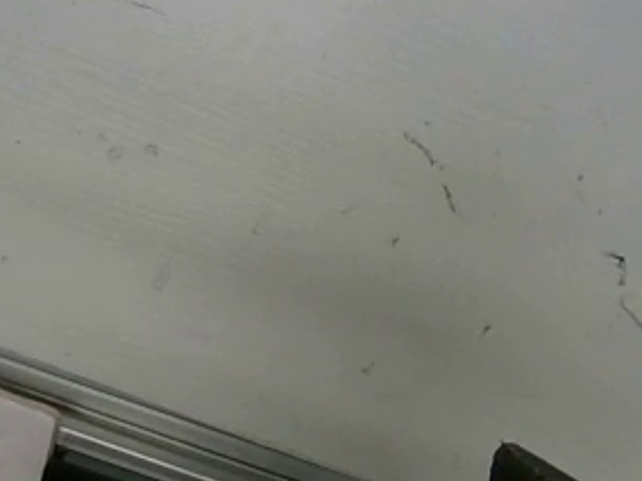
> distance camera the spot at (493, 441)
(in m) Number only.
0.369
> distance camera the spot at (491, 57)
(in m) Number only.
0.329
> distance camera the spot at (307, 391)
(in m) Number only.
0.372
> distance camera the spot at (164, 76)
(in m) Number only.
0.341
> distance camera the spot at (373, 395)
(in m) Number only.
0.369
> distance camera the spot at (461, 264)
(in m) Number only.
0.350
